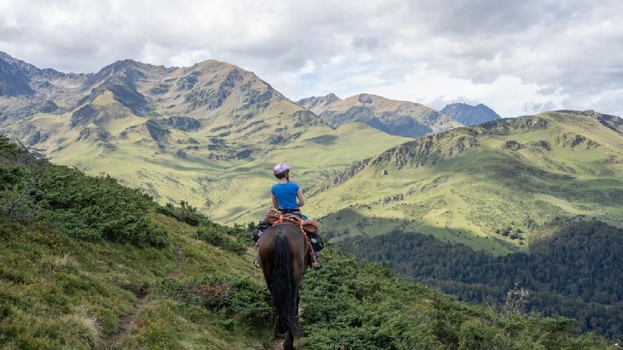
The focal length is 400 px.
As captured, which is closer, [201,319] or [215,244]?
[201,319]

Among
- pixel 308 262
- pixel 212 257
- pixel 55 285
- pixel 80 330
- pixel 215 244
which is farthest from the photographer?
pixel 215 244

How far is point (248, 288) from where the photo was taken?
56.7ft

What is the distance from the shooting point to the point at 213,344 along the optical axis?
12.9 m

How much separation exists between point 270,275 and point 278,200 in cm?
304

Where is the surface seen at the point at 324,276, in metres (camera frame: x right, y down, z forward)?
(0.76, 5.71, 22.41)

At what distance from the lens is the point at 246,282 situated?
17.5m

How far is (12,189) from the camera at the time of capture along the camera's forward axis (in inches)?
744

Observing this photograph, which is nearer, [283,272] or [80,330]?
[80,330]

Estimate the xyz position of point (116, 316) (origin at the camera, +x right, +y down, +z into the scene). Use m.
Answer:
(-5.99, 4.35, 12.22)

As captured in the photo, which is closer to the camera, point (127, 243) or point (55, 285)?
point (55, 285)

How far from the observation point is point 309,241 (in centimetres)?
1446

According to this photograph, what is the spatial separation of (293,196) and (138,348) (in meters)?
6.88

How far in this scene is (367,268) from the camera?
34.7 meters

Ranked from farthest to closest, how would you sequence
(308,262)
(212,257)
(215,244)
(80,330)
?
(215,244) > (212,257) > (308,262) > (80,330)

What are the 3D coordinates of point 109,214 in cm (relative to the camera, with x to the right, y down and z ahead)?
(-1049, 203, 2059)

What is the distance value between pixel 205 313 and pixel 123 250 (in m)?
6.47

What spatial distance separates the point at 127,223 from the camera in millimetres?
21000

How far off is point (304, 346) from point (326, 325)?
1.70 m

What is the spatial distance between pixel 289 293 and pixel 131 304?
5.97 m

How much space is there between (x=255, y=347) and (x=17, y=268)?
8030mm

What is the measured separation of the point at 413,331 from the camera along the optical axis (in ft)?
48.3

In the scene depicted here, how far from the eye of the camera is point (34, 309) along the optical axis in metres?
10.2
